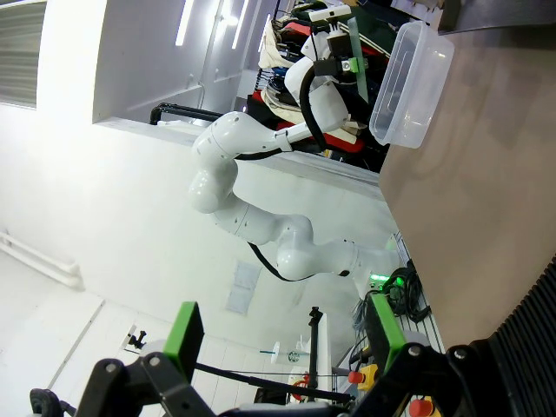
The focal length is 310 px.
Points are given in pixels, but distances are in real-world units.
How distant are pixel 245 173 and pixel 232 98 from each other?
4468 millimetres

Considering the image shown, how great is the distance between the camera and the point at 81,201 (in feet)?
7.38

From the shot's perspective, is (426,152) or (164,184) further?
(164,184)

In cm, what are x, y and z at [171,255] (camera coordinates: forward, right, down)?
(241.1, -86.9, 31.4)

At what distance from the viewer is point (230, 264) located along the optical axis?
2.39 metres

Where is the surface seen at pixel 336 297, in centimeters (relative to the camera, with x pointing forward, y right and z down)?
(245.1, 46.4, 65.3)

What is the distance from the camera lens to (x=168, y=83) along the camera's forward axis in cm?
301.4

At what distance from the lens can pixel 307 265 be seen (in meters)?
0.93

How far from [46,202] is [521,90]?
10.389ft

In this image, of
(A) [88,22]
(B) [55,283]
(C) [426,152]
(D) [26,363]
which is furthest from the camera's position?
(B) [55,283]

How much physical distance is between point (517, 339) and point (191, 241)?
226.2cm

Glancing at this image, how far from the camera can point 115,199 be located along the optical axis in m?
2.21

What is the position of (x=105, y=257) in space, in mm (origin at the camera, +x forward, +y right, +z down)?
(2516, -1572, 368)

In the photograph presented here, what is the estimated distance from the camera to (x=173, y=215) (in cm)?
222.8

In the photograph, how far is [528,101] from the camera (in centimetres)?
33.4

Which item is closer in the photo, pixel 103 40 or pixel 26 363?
pixel 103 40

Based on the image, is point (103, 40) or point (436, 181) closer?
point (436, 181)

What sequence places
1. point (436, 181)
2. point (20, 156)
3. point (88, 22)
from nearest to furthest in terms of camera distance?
1. point (436, 181)
2. point (88, 22)
3. point (20, 156)

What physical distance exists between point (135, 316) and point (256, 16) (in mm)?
5757

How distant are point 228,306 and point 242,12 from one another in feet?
15.10

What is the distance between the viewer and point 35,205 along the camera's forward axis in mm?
2329

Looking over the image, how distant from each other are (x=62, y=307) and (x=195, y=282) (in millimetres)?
1501

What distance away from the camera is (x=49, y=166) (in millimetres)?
2114
